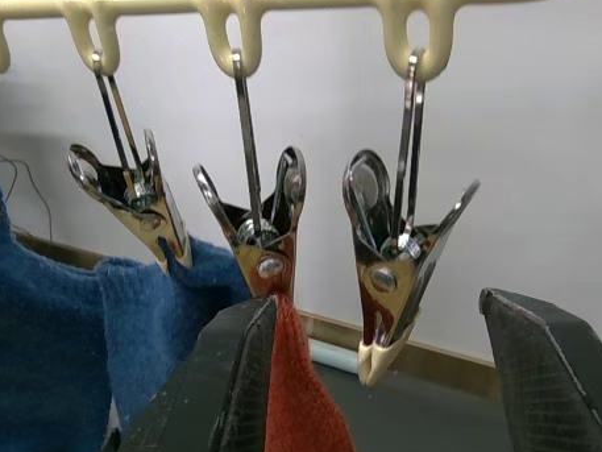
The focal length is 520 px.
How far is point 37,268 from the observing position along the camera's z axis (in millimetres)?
213

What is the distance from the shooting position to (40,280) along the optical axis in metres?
0.213

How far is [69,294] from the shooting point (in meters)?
0.223

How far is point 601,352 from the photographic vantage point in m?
0.070

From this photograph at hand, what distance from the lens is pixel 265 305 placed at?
0.096 metres

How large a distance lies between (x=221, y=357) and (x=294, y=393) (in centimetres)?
6.4

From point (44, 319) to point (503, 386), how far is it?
0.192m

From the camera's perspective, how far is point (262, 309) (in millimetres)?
93

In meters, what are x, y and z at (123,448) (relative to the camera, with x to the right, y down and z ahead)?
(-0.022, 0.028, 0.064)

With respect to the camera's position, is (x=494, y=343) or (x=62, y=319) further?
(x=62, y=319)

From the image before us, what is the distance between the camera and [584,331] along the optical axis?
7.4 centimetres

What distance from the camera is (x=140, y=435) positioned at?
0.064m

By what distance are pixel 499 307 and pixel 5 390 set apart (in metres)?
0.223

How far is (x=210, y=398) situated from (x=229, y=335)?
0.046 feet

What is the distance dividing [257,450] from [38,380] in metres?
0.196

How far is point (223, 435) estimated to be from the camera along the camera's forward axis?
64 mm

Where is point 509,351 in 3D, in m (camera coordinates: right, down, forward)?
(0.038, 0.023, 0.089)

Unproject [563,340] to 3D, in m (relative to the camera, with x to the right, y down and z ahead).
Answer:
(0.038, 0.017, 0.072)

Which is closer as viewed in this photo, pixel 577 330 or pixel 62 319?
pixel 577 330
